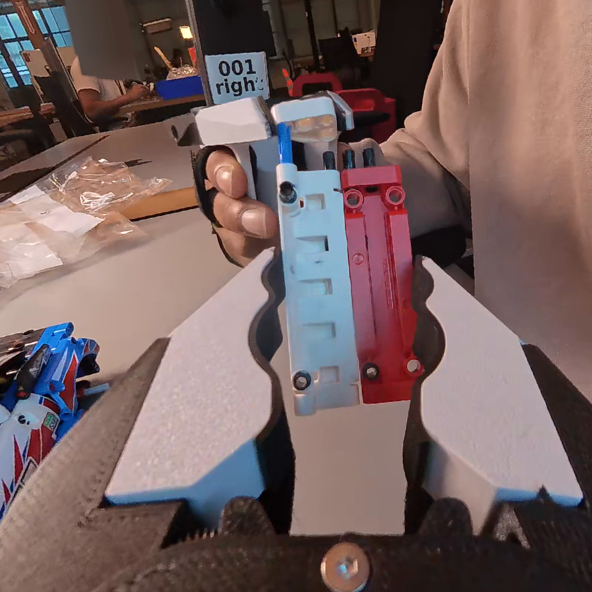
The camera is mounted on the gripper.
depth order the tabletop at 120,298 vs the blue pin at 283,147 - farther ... The tabletop.
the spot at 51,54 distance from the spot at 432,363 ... 295.9 cm.
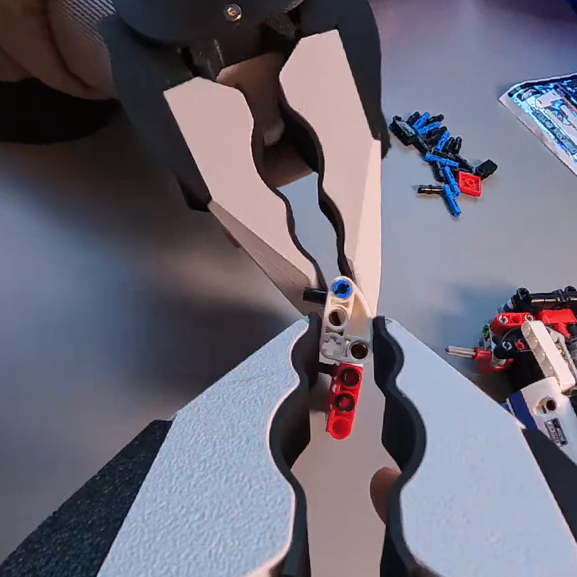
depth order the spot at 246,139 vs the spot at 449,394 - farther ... The spot at 246,139.
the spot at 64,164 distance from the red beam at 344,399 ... 22.6 cm.
